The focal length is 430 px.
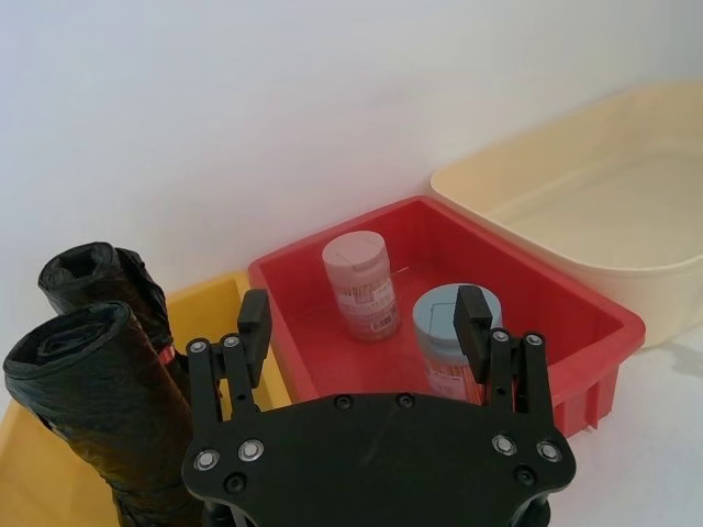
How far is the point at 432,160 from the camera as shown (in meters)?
0.46

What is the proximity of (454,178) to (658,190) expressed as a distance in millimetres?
247

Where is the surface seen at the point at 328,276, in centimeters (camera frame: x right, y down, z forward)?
(-1.7, 0.9, 34.7)

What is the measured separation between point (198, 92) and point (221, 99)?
0.02 meters

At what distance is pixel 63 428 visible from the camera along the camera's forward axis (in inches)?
6.74

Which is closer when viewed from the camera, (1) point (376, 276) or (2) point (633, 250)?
(1) point (376, 276)

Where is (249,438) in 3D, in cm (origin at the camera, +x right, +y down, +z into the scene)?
(-2.5, 4.3, 10.6)

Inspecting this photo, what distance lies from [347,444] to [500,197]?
0.45 meters

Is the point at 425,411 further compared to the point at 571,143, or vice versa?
the point at 571,143

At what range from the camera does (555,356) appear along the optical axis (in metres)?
0.30

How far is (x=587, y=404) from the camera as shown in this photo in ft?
0.85

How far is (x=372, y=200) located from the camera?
0.44m

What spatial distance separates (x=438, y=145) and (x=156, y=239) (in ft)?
0.95

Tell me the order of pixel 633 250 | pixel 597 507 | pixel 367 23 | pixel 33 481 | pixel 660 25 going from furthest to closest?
pixel 660 25 > pixel 633 250 > pixel 367 23 > pixel 33 481 > pixel 597 507

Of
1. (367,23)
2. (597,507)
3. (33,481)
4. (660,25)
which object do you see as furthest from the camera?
(660,25)

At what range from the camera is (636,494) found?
23.7 cm

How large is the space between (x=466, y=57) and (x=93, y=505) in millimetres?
497

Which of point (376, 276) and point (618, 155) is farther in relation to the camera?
point (618, 155)

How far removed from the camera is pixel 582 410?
0.26 metres

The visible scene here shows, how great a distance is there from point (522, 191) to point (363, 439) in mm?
476

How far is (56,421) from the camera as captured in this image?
0.553 ft

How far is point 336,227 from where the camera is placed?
0.42 metres

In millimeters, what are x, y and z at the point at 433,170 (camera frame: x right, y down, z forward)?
(88, -101, 461)
